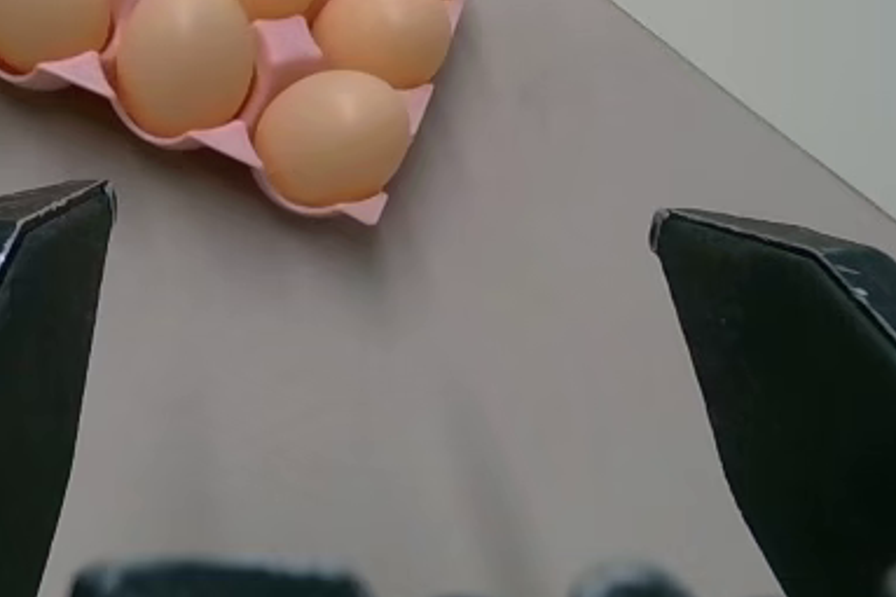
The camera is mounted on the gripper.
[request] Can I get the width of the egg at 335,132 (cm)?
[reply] 4.3cm
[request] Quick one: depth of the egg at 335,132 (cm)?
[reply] 25.6cm
